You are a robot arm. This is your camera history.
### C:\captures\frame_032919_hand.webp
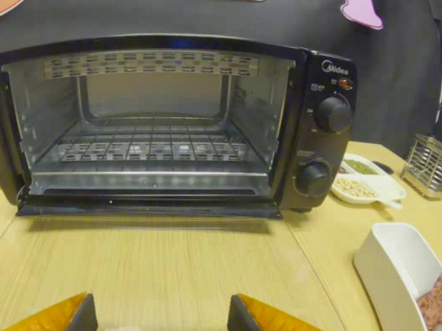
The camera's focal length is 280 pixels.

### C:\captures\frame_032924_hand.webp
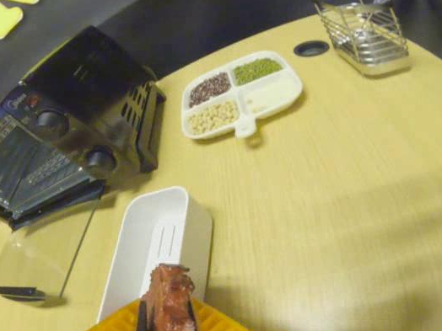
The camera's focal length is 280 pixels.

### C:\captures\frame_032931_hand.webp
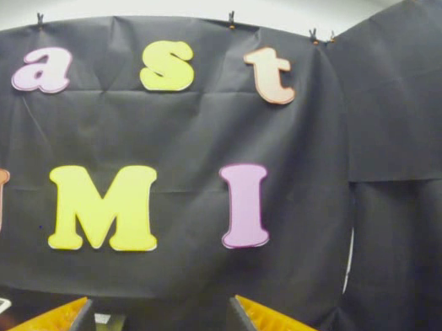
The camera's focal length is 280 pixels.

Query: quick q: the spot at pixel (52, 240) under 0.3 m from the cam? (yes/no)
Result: no
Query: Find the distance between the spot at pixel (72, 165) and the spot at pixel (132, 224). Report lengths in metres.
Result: 0.300 m
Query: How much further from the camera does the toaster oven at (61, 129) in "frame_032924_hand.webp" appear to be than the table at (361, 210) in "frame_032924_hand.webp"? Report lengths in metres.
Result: 0.053 m
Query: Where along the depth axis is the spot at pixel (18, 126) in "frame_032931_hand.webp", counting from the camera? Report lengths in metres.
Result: 0.764 m
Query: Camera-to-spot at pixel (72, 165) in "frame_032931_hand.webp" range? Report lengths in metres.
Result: 0.799 m
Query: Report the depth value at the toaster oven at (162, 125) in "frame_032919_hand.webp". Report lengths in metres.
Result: 0.412 m
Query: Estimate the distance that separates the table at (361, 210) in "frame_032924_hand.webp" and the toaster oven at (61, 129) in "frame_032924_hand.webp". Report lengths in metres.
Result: 0.277 m
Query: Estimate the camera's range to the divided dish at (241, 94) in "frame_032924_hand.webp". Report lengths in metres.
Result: 0.343 m
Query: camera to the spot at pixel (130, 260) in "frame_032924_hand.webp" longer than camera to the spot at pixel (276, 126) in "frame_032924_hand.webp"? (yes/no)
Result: no
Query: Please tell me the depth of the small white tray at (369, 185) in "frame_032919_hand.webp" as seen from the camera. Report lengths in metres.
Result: 0.381 m
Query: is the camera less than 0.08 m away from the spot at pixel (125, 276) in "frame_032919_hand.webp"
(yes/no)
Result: no
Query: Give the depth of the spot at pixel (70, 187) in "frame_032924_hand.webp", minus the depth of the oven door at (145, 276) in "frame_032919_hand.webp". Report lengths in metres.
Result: 0.145 m
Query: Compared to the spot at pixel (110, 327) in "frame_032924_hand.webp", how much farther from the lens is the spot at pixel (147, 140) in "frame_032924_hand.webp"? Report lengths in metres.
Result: 0.263 m
